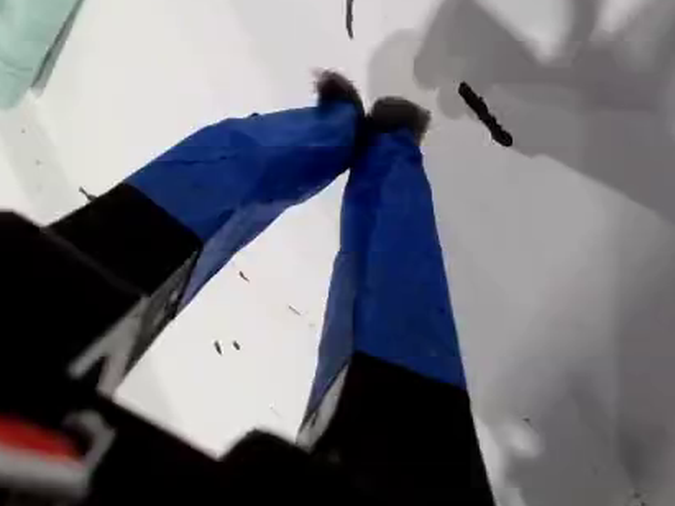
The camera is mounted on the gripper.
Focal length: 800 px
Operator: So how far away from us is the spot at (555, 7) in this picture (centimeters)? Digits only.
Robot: 13.5
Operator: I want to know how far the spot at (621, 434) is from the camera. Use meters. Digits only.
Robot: 0.155
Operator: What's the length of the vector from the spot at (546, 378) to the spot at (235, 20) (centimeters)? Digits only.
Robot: 10.8
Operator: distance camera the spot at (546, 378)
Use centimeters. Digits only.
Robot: 16.3
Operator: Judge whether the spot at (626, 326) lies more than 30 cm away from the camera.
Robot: no
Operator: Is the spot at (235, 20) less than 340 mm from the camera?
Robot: yes
